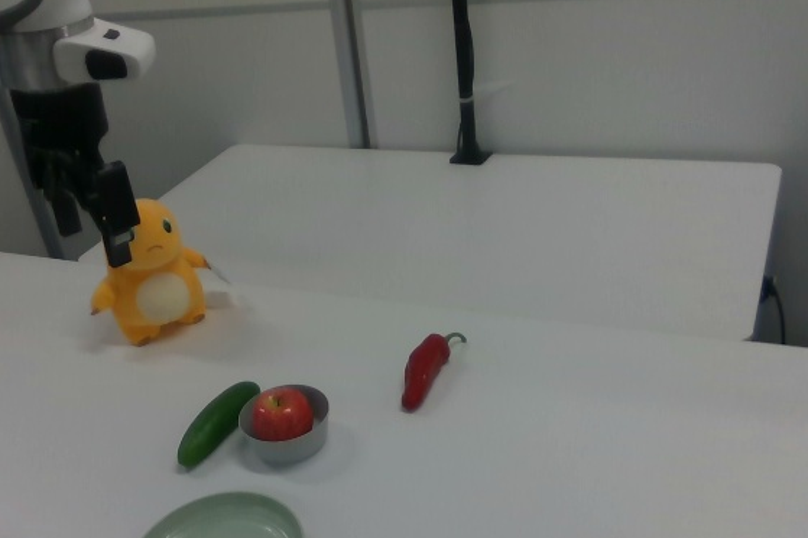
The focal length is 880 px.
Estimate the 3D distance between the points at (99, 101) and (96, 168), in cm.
5.8
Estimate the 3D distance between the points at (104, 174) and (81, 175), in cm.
3.7
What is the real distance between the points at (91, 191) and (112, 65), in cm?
12.4
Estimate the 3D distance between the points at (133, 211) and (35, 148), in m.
0.10
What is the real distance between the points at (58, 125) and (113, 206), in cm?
8.0
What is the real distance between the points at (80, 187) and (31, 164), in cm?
9.6
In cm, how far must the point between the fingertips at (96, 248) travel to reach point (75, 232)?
4.4
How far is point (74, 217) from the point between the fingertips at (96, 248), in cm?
4.7
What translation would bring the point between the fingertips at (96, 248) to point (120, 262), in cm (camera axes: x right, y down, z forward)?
3.4, 1.8, -3.9
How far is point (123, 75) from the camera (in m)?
0.72
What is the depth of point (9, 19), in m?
0.65
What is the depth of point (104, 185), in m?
0.76
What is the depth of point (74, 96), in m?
0.74
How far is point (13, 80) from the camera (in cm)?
72.0
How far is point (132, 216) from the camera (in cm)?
78.2
